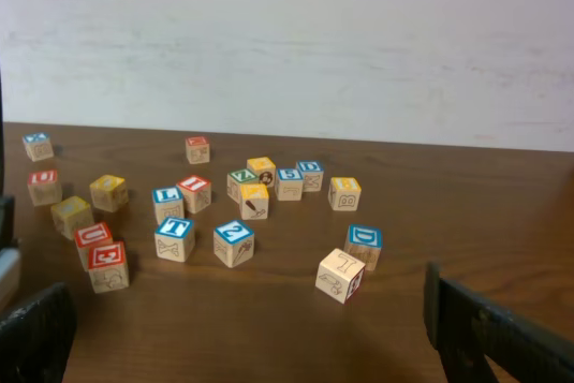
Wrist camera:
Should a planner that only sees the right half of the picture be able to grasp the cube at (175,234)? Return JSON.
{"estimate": "no"}
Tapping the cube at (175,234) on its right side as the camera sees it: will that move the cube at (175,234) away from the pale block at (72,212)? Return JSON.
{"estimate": "no"}
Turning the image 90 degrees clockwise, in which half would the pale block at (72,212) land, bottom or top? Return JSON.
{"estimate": "top"}
